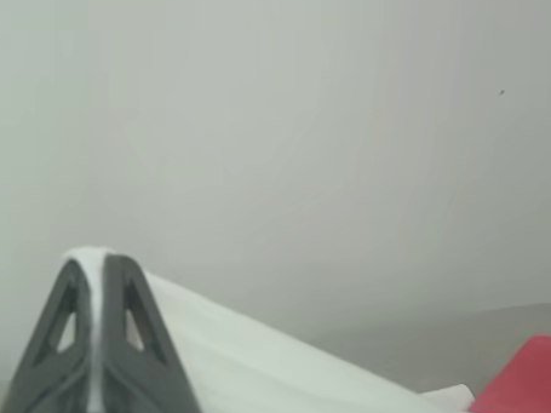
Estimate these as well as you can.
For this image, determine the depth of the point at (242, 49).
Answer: approx. 579 millimeters
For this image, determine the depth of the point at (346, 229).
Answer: approx. 710 millimeters
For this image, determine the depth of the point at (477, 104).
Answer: approx. 764 millimeters
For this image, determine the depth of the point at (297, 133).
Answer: approx. 639 millimeters
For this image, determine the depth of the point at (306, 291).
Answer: approx. 704 millimeters
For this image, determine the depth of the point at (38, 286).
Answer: approx. 519 millimeters
